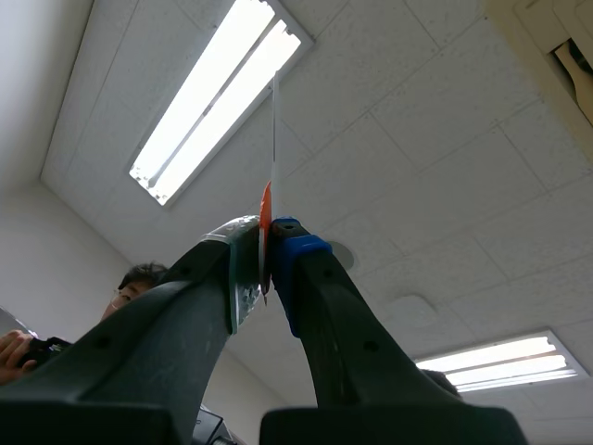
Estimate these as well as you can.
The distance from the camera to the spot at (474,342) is 65.7 inches.
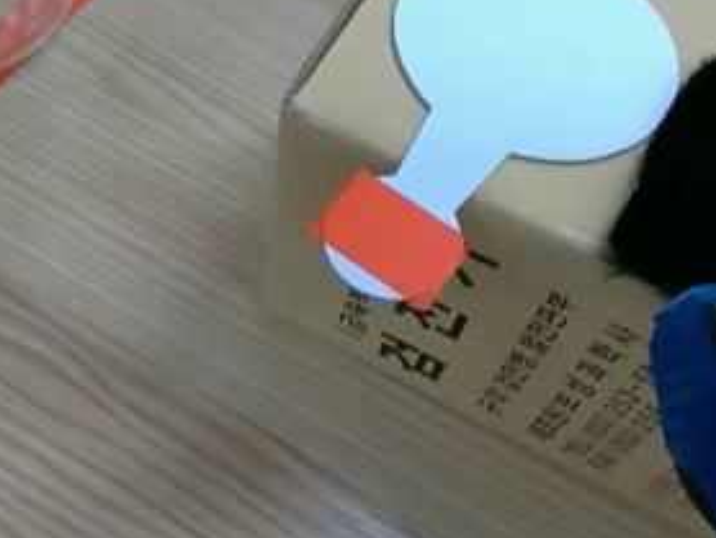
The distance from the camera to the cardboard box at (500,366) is 10.5 inches.
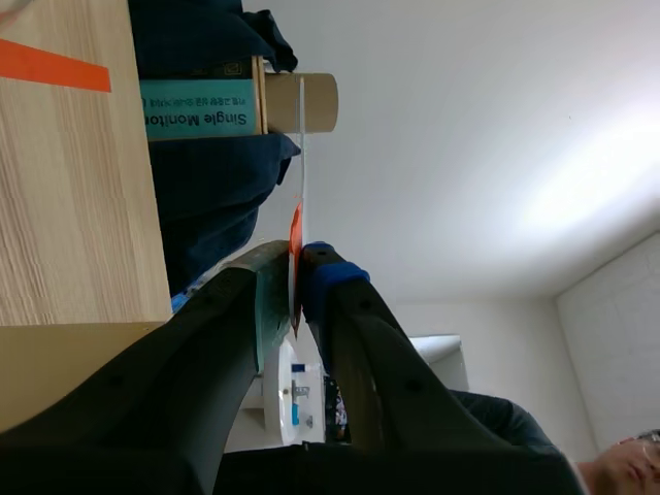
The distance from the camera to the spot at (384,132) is 45.7 inches.
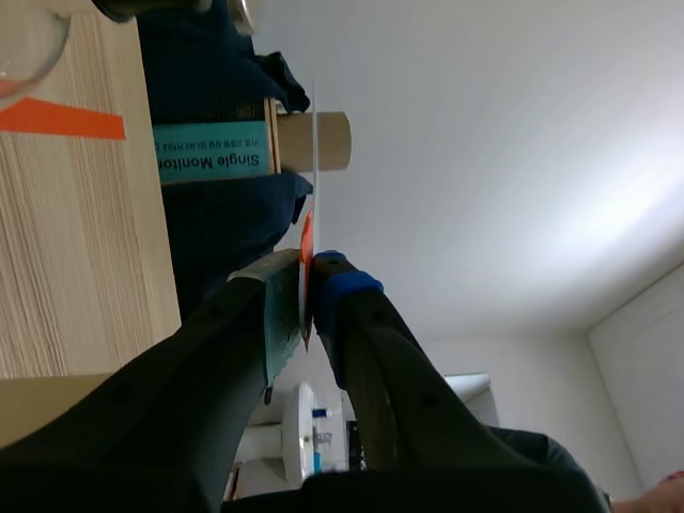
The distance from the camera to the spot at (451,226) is 57.1 inches.
